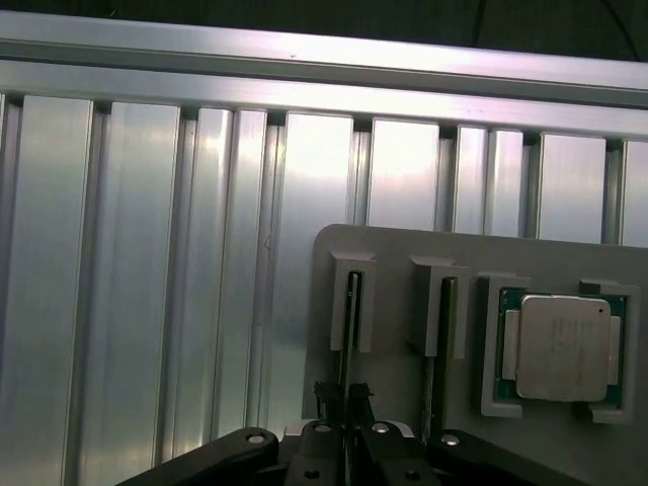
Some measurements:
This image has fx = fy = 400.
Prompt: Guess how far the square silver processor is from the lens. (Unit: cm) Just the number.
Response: 16.2

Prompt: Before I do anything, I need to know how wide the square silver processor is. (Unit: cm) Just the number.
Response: 3.8

